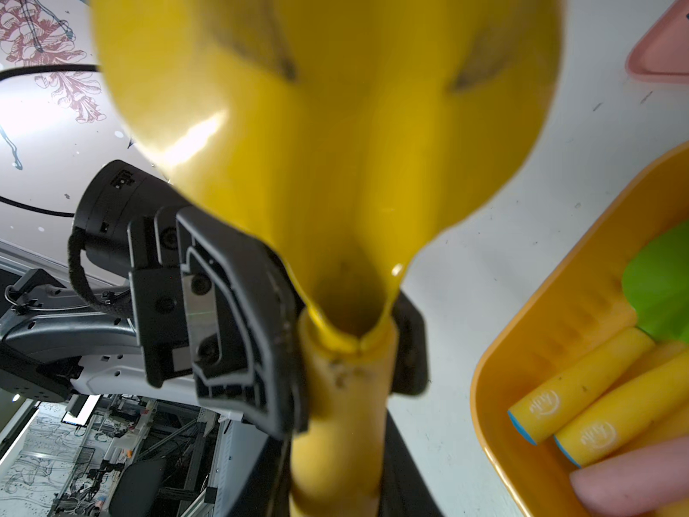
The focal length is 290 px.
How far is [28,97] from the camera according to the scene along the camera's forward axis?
43.9 centimetres

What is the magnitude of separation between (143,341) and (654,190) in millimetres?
300

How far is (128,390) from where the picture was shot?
0.981 ft

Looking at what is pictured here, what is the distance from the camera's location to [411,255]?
0.206 feet

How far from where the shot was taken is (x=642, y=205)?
20.2cm

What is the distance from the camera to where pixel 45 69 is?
0.42 meters

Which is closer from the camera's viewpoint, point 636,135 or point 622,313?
point 622,313

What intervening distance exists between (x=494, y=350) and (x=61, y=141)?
0.71 metres

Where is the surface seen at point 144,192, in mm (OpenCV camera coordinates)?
(-114, -35, 158)

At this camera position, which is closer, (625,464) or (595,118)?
(625,464)

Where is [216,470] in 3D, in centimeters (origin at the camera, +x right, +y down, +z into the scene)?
(-32.3, 49.6, 71.3)

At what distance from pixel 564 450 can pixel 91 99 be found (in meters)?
0.73

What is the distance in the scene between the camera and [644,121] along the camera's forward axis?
0.907 feet

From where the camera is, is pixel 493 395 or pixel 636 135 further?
pixel 636 135

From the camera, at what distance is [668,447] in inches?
6.92

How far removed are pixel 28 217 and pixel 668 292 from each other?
89.4 cm

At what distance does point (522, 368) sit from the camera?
232mm

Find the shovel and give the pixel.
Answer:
(318, 134)
